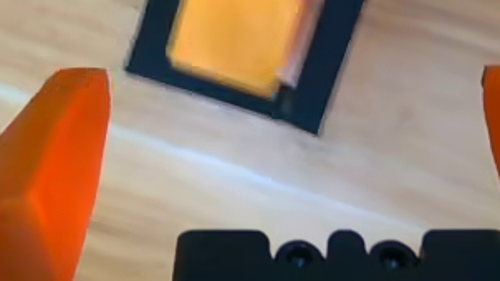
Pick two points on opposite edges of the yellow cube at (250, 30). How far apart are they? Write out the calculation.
Real size: about 4.5 cm
Opposite edges: (179, 5), (295, 46)
Size in the image = sqrt((295 - 179)^2 + (46 - 5)^2) = 123 px
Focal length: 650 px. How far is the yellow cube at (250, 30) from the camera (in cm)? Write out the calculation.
Distance from the camera = focal length * real size / size in the image = 650 * 4.5 / 123 = 23.8 cm
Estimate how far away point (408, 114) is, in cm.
31.2
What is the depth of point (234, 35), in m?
0.23
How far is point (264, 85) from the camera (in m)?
0.24
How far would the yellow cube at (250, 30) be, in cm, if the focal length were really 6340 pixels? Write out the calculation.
Distance from the camera = focal length * real size / size in the image = 6340 * 4.5 / 123 = 232.0 cm
